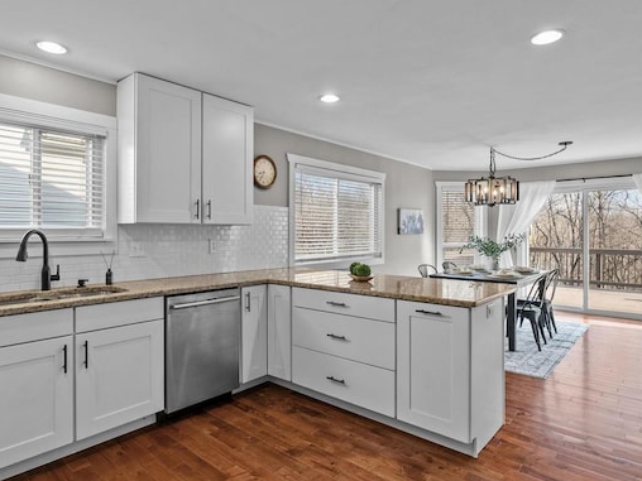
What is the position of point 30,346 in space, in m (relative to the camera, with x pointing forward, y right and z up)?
(2.13, -1.51, -0.55)

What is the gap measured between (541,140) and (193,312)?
14.5 feet

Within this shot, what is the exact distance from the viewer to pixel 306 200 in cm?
478

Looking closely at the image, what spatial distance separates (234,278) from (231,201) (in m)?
0.66

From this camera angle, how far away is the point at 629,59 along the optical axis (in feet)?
8.74

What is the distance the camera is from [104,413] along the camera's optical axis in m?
2.43

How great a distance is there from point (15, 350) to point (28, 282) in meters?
0.71

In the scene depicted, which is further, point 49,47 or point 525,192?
point 525,192

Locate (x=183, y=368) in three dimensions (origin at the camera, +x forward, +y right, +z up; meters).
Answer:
(2.81, -0.93, -0.86)

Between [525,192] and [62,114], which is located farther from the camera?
[525,192]

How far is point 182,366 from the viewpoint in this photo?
280 cm

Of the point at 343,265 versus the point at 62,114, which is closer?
the point at 62,114

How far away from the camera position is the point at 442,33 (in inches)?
91.3

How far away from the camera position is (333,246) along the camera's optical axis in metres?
5.18

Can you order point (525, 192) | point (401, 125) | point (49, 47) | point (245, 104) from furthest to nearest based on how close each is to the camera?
point (525, 192) > point (401, 125) > point (245, 104) > point (49, 47)

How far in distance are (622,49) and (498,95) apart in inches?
36.8

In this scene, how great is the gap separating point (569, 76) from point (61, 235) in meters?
3.69

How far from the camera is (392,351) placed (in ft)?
8.71

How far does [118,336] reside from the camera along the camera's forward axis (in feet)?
8.13

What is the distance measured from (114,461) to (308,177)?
3333 millimetres

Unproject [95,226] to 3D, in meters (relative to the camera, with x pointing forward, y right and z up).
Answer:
(2.97, -1.64, 0.10)

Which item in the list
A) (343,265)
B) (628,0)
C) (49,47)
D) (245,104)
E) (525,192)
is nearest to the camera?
(628,0)

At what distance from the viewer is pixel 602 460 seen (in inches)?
94.0
